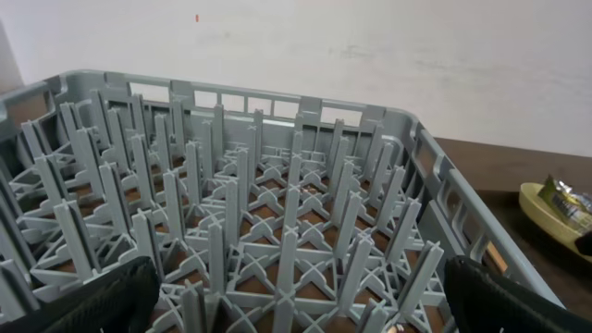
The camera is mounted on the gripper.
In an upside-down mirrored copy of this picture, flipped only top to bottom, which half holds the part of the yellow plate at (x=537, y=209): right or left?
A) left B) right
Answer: B
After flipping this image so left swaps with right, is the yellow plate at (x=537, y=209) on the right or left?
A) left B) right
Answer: A
